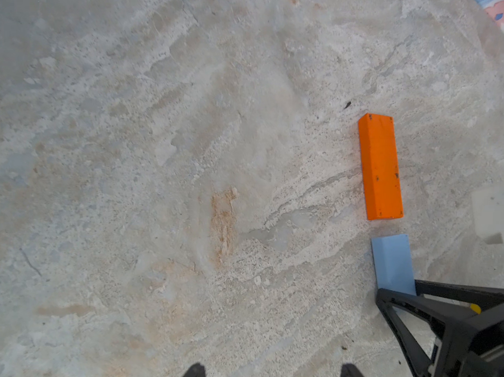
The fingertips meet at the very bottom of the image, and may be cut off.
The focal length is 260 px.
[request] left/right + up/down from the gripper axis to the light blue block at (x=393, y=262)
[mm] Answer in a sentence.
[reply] To center the light blue block at (x=393, y=262) on the tool axis, the gripper moves 100 mm right and 39 mm down.
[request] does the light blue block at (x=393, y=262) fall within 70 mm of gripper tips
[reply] no
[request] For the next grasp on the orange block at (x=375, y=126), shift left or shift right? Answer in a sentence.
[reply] Relative to the gripper, the orange block at (x=375, y=126) is on the right.
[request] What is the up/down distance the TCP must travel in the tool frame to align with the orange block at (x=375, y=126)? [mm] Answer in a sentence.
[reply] In the gripper's frame, the orange block at (x=375, y=126) sits relative to its pointing line, up or down, at 56 mm up.
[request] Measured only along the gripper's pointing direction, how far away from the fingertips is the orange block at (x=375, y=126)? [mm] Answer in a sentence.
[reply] In the gripper's forward direction, the gap from the tips to the orange block at (x=375, y=126) measures 183 mm.
